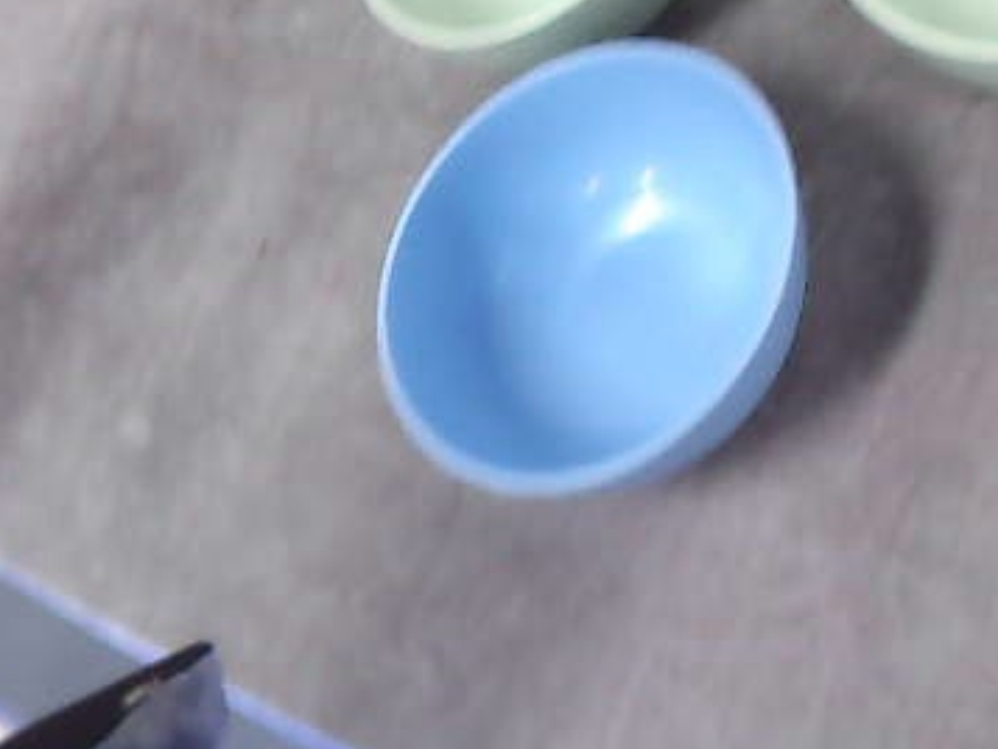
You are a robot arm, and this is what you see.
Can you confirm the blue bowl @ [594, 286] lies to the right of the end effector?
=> no
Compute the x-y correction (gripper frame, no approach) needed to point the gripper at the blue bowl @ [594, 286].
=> left by 0.024 metres, then down by 0.033 metres
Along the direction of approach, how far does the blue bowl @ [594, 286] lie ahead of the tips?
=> approx. 0.292 metres
